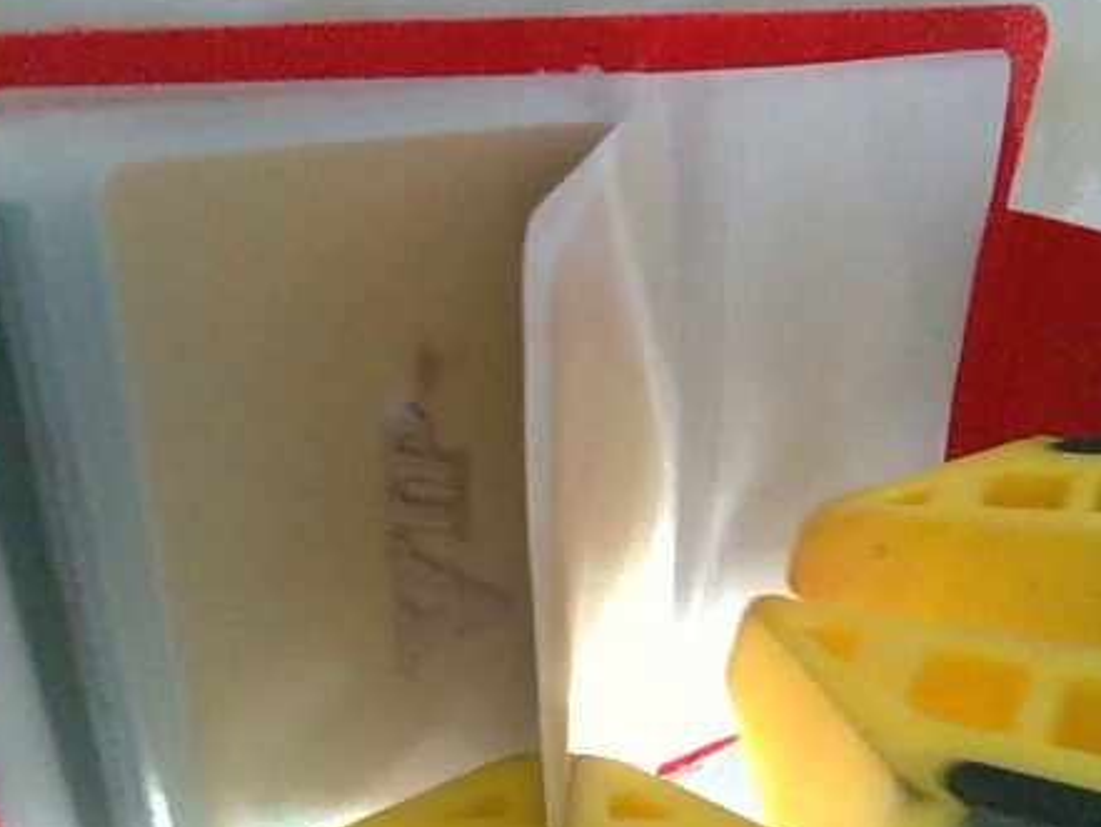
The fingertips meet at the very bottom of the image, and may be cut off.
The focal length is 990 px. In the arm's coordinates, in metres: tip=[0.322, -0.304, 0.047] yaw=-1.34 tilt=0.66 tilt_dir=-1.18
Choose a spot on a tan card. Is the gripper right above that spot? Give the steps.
Tan card: at (303, 493)
Going straight down, the gripper lands at: (407, 673)
Error right in the picture ≈ -0.012 m
Error up in the picture ≈ 0.025 m
Picture right, in the arm's axes = (cos(yaw), sin(yaw)) = (cos(-1.34), sin(-1.34)) = (0.229, -0.973)
Picture up, in the arm's axes = (-sin(yaw), cos(yaw)) = (0.973, 0.229)
Move = error right · picture right + error up · picture up = -0.012 · (0.229, -0.973) + 0.025 · (0.973, 0.229) = (0.022, 0.017) m
New position = tip + move = (0.322, -0.304) + (0.022, 0.017) = (0.344, -0.287) m
Length of the move = √(0.022² + 0.017²) = 0.028 m
Lined up (within 0.02 m)? 0.028 ≥ 0.02, so no
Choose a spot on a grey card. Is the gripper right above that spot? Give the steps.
Grey card: at (11, 505)
Going straight down, the gripper lands at: (407, 673)
Error right in the picture ≈ -0.037 m
Error up in the picture ≈ 0.030 m
Picture right, in the arm's axes = (cos(yaw), sin(yaw)) = (cos(-1.34), sin(-1.34)) = (0.229, -0.973)
Picture up, in the arm's axes = (-sin(yaw), cos(yaw)) = (0.973, 0.229)
Move = error right · picture right + error up · picture up = -0.037 · (0.229, -0.973) + 0.030 · (0.973, 0.229) = (0.021, 0.043) m
New position = tip + move = (0.322, -0.304) + (0.021, 0.043) = (0.343, -0.261) m
Length of the move = √(0.021² + 0.043²) = 0.048 m
Lined up (within 0.02 m)? 0.048 ≥ 0.02, so no
